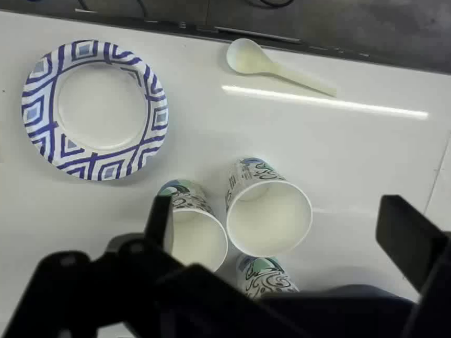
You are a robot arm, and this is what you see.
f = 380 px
Could you tell me whether the patterned paper plate would fit into a gap 80 millimetres wide? Return a boolean. False
the depth at the furthest cups? Give it in mm. Reply in plain English. The furthest cups lie at roughly 449 millimetres from the camera.
What's the z-distance of the white spoon from the camera? Give it in mm. Reply in plain English. The distance between the lens and the white spoon is 438 millimetres.
